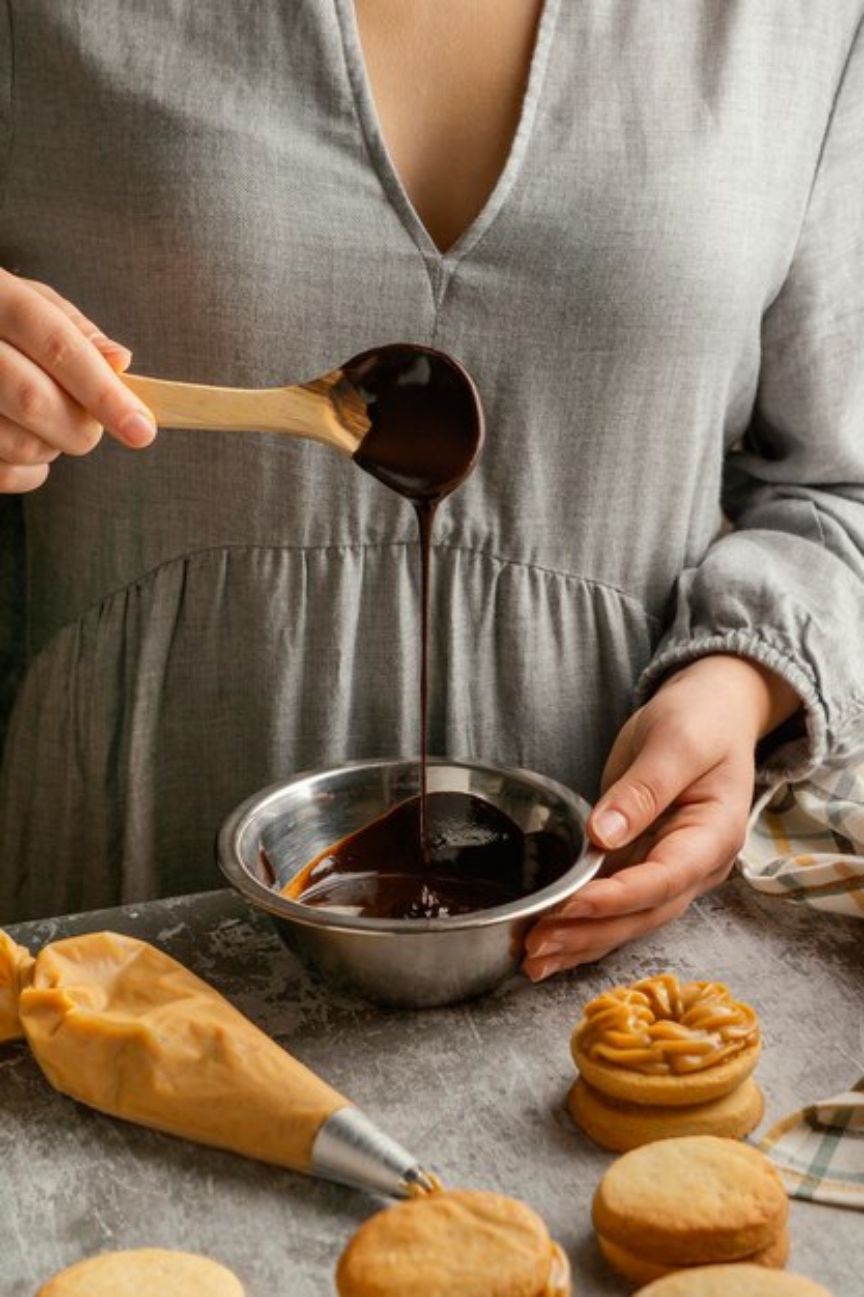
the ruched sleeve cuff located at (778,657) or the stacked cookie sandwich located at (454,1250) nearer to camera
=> stacked cookie sandwich
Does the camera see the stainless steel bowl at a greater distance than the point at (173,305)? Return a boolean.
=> False
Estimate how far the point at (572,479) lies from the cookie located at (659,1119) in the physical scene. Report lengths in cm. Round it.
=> 30
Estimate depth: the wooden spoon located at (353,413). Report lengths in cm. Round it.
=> 85
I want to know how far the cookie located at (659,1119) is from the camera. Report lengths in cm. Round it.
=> 78
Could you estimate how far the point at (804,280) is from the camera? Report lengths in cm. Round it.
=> 100
